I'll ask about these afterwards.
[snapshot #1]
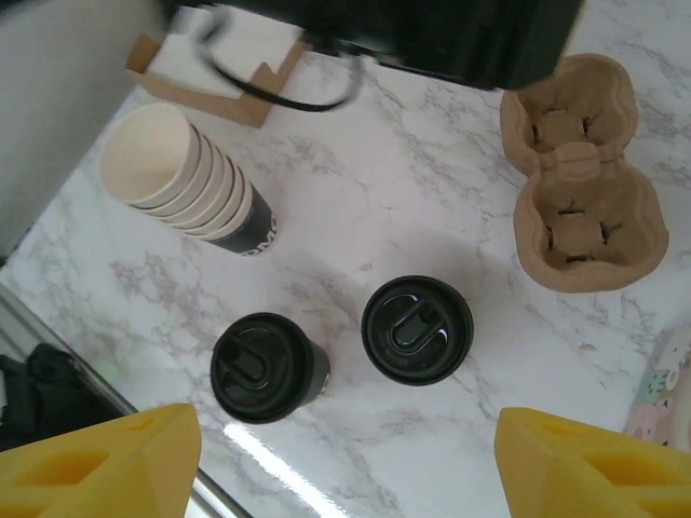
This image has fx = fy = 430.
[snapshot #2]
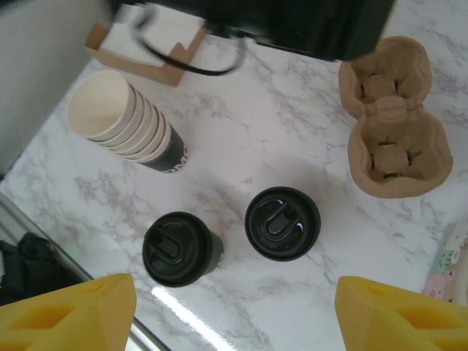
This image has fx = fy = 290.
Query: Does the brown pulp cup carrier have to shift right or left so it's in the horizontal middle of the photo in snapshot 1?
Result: left
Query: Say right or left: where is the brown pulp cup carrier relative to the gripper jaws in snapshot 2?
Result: right
